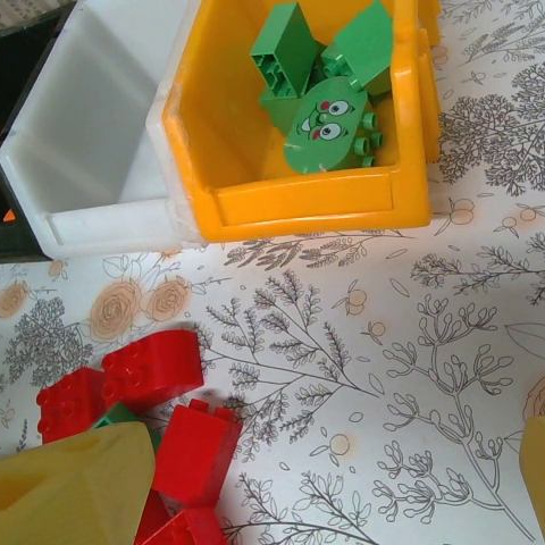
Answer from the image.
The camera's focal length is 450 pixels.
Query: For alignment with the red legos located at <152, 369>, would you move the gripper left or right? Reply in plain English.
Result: For alignment with the red legos located at <152, 369>, the direction of travel is left.
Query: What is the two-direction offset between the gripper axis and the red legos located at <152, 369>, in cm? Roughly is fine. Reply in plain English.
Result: Aligning the claw with the red legos located at <152, 369> in the gripper's frame takes 9 centimetres left and 7 centimetres down.
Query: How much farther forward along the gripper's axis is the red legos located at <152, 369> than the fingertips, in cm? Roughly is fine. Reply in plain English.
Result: The axial distance from the jaws to the red legos located at <152, 369> is 11 centimetres.
